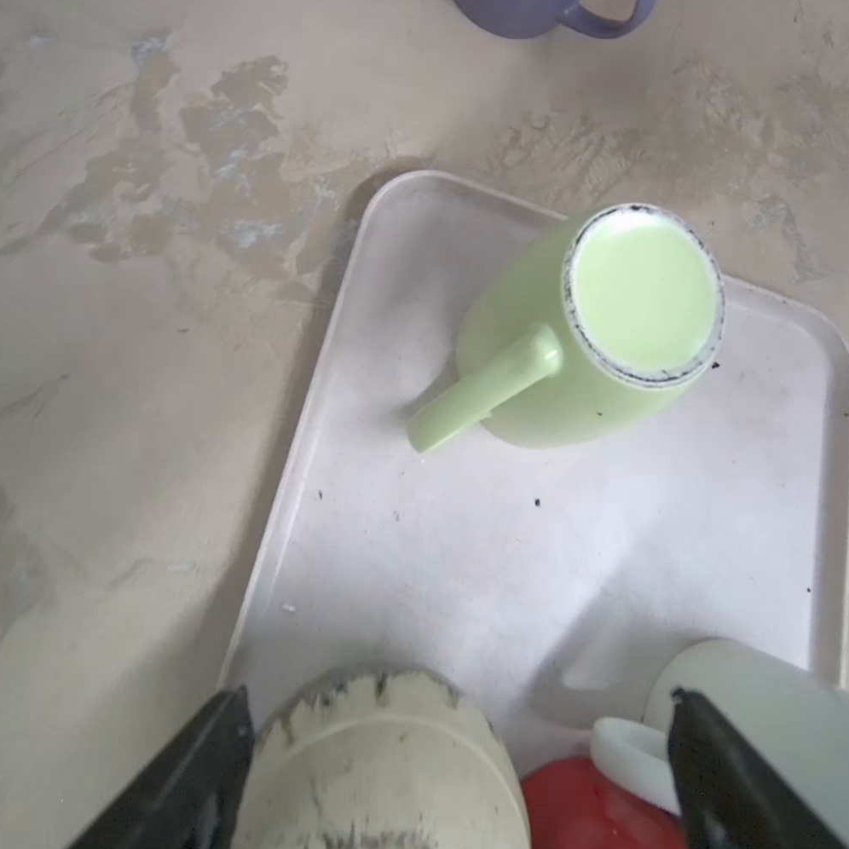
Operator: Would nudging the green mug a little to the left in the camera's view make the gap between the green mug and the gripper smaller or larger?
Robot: smaller
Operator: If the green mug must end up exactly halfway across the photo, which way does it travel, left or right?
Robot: left
